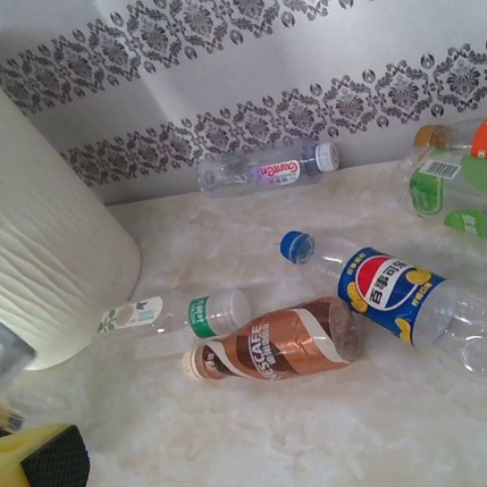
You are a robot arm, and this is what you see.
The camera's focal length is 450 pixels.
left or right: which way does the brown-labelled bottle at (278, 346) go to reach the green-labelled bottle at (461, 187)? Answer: right
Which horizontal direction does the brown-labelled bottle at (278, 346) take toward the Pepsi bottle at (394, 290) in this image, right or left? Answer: right
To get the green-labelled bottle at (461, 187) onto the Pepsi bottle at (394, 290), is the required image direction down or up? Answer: down
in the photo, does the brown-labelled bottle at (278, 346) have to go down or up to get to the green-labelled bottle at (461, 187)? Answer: up
